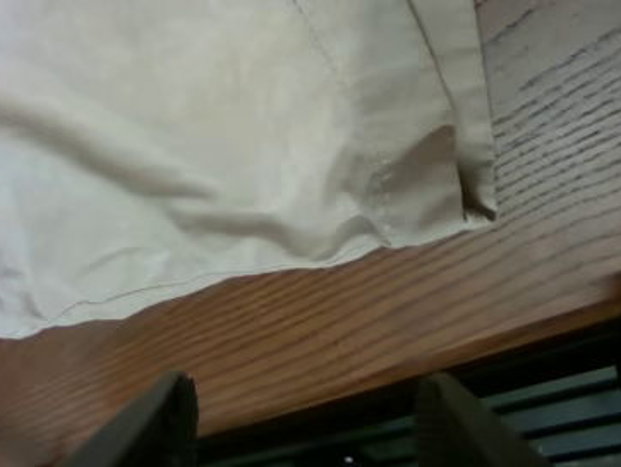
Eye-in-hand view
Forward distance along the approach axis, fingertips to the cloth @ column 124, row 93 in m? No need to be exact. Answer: 0.12 meters
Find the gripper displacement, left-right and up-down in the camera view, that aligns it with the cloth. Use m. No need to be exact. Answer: 0.06 meters to the left and 0.02 meters up
